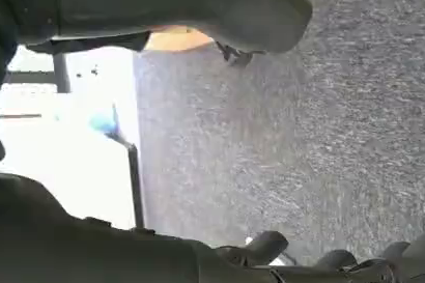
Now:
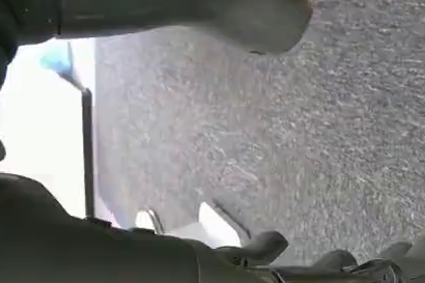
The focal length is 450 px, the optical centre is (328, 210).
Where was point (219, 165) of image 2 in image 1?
[260, 199]
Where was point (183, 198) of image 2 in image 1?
[229, 236]
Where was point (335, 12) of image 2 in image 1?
[358, 32]
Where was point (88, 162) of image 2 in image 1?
[138, 213]
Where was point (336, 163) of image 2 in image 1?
[375, 179]
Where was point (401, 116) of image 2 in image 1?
out of view
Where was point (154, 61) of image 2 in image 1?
[191, 108]
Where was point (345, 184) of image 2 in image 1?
[387, 199]
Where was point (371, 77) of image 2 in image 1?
[401, 88]
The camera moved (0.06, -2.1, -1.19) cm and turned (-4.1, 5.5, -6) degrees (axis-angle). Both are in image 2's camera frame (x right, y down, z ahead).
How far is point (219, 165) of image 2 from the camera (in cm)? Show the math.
Match in image 1: (260, 199)
Lens distortion: small
With the camera's turn undone = (260, 199) rotated by (4.1, -5.5, 6) degrees = (218, 157)
Disparity in y = 157 - 165 = -8 px, too small to triangulate
Depth by eye ≈ 113.2 cm
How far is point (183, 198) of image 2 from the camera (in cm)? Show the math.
Match in image 1: (229, 236)
Lens distortion: small
With the camera's turn undone = (229, 236) rotated by (4.1, -5.5, 6) degrees = (182, 191)
Disparity in y = 191 - 198 = -7 px, too small to triangulate
Depth by eye ≈ 134.7 cm
